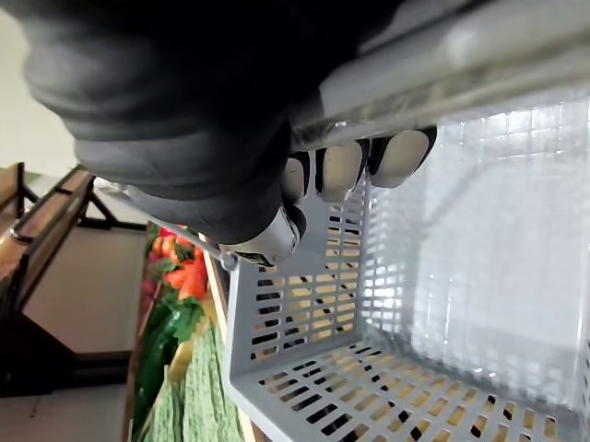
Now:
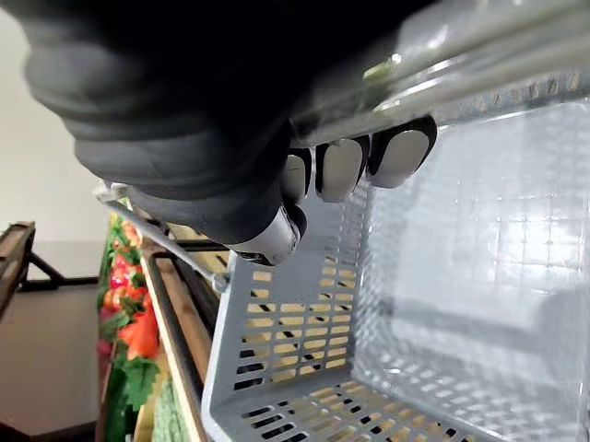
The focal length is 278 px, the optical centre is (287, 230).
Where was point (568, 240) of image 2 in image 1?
out of view
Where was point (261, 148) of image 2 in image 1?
on the gripper
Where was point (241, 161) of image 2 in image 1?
on the gripper
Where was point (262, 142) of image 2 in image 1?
on the gripper
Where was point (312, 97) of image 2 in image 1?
on the gripper
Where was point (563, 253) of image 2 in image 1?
out of view
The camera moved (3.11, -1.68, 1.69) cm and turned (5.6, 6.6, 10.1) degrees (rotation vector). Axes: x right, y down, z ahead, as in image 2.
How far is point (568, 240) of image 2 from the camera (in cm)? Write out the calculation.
In image 1: out of view, so can't triangulate
Depth ≈ 21.4 cm
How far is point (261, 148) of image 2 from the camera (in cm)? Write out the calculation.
In image 1: it moves with the camera, so can't triangulate
Depth ≈ 6.5 cm
